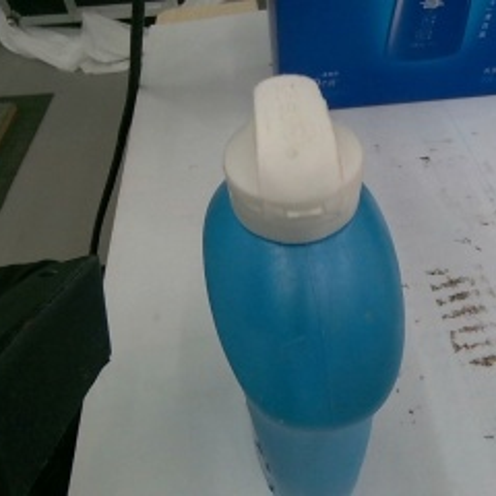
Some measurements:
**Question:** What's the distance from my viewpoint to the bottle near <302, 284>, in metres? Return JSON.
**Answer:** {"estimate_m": 0.103}

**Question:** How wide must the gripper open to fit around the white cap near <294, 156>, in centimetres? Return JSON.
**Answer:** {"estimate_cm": 3.0}

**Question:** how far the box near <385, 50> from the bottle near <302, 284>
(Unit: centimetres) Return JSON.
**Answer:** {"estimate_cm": 34.2}

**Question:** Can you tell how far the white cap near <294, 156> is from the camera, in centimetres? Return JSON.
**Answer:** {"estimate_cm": 9.5}

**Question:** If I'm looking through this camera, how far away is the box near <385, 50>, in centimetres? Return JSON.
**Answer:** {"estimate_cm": 38.2}

